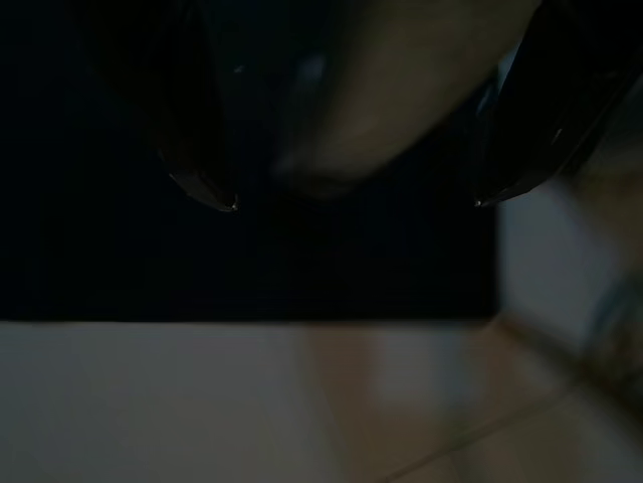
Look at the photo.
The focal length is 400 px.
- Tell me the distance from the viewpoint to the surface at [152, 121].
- The depth is 72 mm.
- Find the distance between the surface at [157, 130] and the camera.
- It's roughly 74 mm from the lens.
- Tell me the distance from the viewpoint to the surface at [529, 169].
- It's 87 mm away.
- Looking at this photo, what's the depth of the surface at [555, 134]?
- Estimated at 77 mm.
